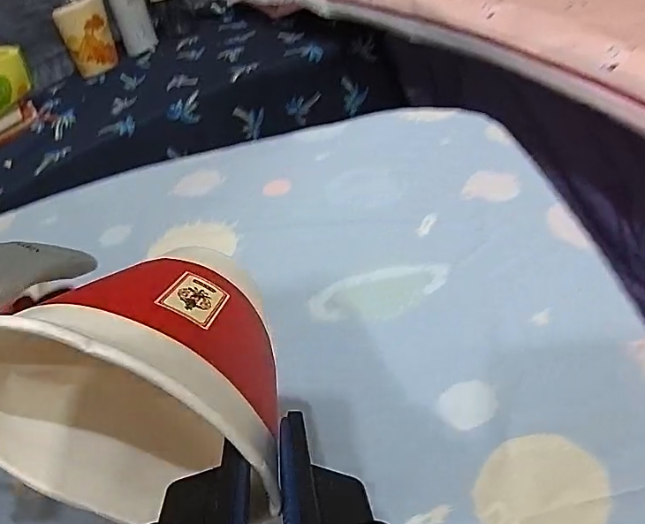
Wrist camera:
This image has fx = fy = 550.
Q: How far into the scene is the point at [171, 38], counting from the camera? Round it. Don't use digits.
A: thirty-five inches
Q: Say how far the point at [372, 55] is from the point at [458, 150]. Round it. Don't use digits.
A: sixteen inches
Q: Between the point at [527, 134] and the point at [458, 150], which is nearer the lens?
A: the point at [458, 150]
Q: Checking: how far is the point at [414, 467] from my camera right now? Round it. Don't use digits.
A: eight inches
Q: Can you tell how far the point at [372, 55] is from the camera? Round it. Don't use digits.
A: twenty-nine inches
